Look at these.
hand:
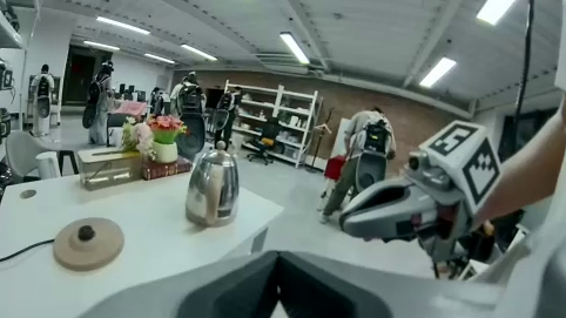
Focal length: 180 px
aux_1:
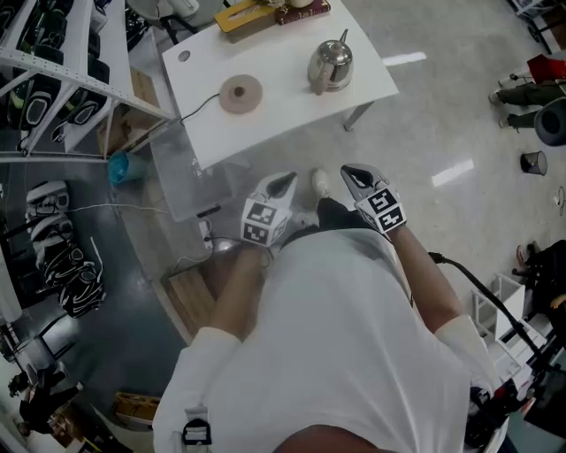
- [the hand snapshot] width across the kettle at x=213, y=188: 14.0 centimeters.
